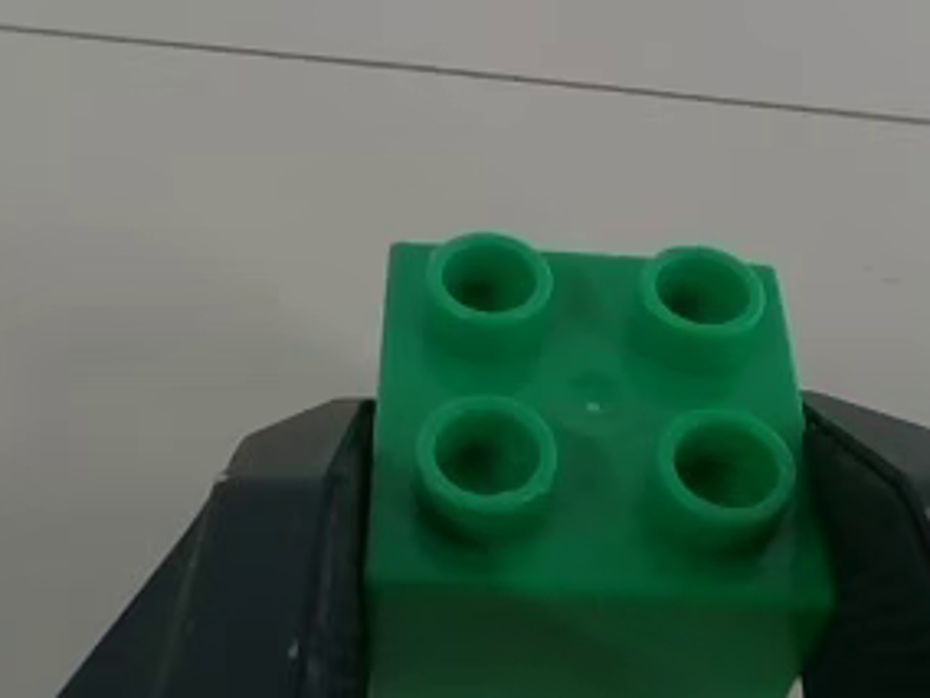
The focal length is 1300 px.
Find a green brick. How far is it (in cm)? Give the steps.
Pixel: (584, 522)
Edges: (375, 471), (794, 492)
Span in pixels = sqrt((794 - 375)^2 + (492 - 471)^2) = 420 px
Real span ≈ 2.8 cm
Depth = focal length * real span / span in pixels = 1300 * 2.8 / 420 = 8.7 cm
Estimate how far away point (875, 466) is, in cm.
8.0
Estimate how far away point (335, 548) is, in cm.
7.7
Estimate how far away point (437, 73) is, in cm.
18.9
